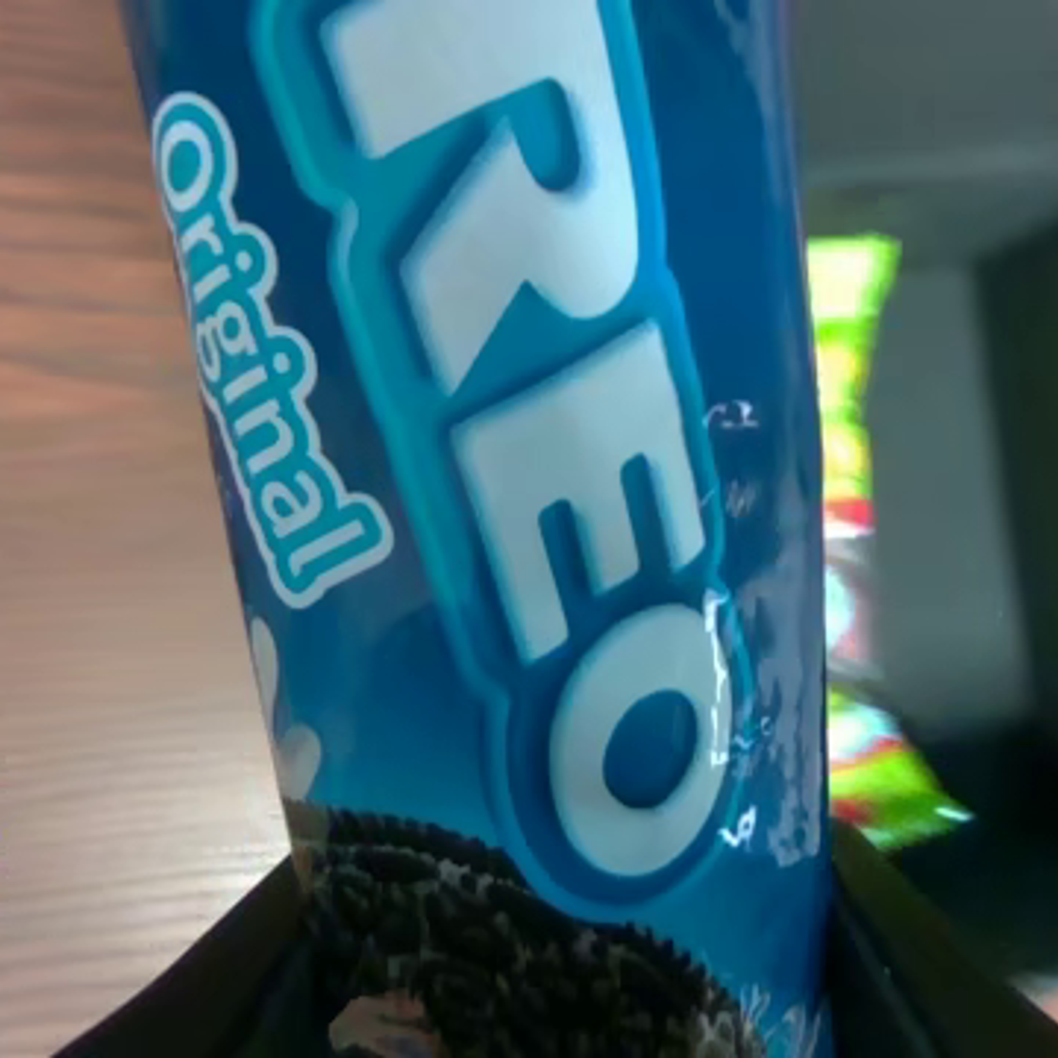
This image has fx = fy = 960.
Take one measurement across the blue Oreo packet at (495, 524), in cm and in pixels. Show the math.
Actual size ≈ 4.0 cm
Edge pixels: (232, 549), (817, 495)
Size in the image = √((817 - 232)² + (549 - 495)²) = 587 px
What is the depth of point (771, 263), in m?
0.06
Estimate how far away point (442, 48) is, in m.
0.06
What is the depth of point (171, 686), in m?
0.25
